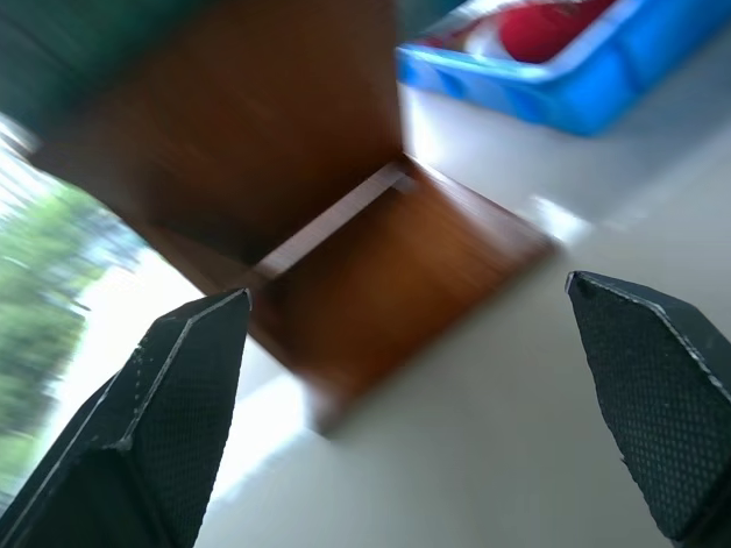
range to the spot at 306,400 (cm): 29.0
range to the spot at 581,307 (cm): 9.6
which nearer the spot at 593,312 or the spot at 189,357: spot at 189,357
